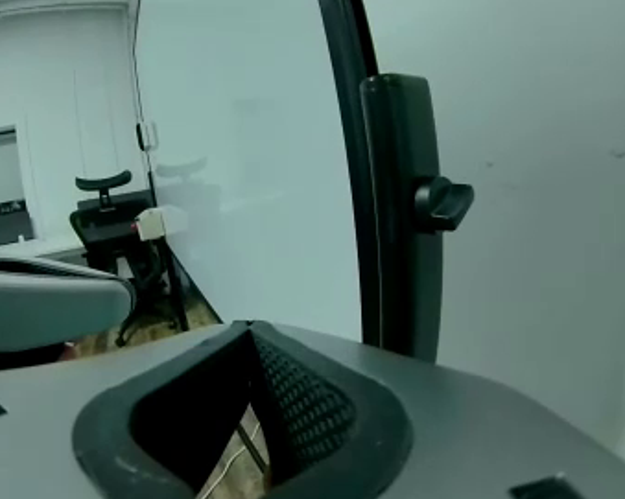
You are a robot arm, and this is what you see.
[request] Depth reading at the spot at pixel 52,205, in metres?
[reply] 1.74
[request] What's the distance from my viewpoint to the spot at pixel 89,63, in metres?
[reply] 1.59
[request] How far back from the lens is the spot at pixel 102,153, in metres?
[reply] 1.90
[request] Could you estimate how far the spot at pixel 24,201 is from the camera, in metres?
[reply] 1.59
